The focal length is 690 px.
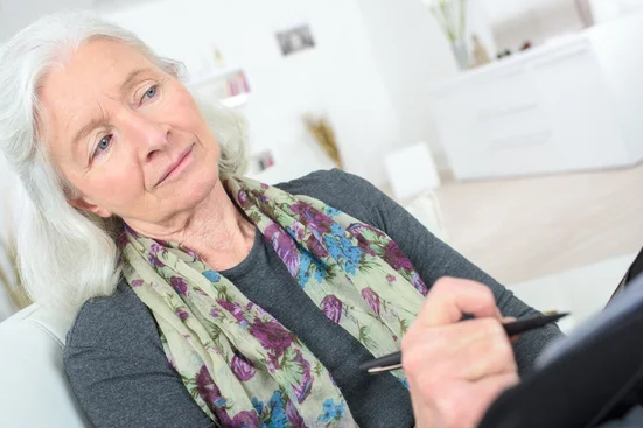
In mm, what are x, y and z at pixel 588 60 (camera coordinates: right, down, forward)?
(1520, -876, 3940)

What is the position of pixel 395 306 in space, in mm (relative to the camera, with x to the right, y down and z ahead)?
(134, 168, 1249)

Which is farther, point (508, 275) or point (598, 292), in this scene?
point (508, 275)

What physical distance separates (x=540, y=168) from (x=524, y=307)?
3585 millimetres

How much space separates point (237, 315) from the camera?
118 cm

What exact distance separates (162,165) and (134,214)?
11 cm

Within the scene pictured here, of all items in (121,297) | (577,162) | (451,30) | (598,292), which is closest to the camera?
(121,297)

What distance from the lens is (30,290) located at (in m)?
1.26

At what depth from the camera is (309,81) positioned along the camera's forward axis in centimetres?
703

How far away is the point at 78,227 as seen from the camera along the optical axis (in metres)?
1.28

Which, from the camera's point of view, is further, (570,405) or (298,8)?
(298,8)

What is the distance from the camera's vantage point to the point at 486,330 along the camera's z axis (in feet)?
2.00

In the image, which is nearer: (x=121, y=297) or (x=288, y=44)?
(x=121, y=297)

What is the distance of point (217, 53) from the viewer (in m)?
6.77

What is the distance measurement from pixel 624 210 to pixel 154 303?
104 inches

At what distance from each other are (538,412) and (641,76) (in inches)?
161

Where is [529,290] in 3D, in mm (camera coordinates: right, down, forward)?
(497, 185, 1651)

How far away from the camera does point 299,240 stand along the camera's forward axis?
134 centimetres

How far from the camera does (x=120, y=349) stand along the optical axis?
107 centimetres

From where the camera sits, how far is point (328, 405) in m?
1.12

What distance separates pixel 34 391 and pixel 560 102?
3881 millimetres

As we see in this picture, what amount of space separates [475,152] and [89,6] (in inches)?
140

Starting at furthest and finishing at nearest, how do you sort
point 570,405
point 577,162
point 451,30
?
point 451,30, point 577,162, point 570,405
